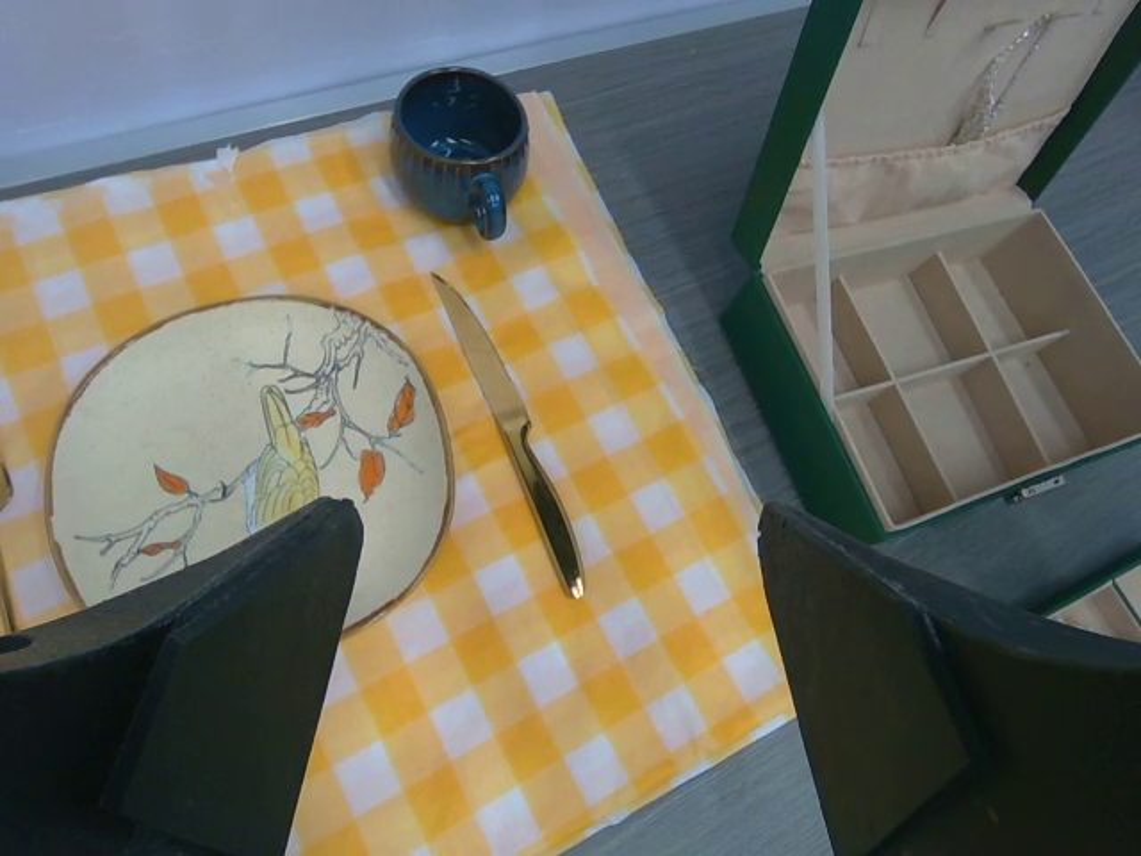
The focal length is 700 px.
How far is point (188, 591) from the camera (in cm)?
9.2
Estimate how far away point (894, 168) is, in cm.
40.5
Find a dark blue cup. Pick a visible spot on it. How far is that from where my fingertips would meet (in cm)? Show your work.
Where the fingertips would meet: at (556, 517), depth: about 14.9 cm
Dark blue cup: at (457, 120), depth: about 44.6 cm
Forward = object depth - fingertip depth = 44.6 - 14.9 = 29.7 cm
Right of the fingertips: about -7.0 cm
Down from the fingertips: about -21.7 cm
Distance = sqrt(forward^2 + right^2 + down^2) = sqrt(29.7^2 + (-7.0)^2 + (-21.7)^2) = 37.4 cm
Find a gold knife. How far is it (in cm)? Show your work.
Position in the image: (501, 393)
Edge pixels: (457, 292), (584, 593)
Size in the image = sqrt((584 - 457)^2 + (593 - 292)^2) = 327 px
Real size: about 19.7 cm
Depth = focal length * real size / size in the image = 700 * 19.7 / 327 = 42.2 cm
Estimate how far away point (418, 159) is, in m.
0.40
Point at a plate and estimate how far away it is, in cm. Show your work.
Position in the image: (252, 409)
Edge pixels: (55, 440), (453, 473)
Size in the image = sqrt((453 - 55)^2 + (473 - 440)^2) = 399 px
Real size: about 19.5 cm
Depth = focal length * real size / size in the image = 700 * 19.5 / 399 = 34.2 cm
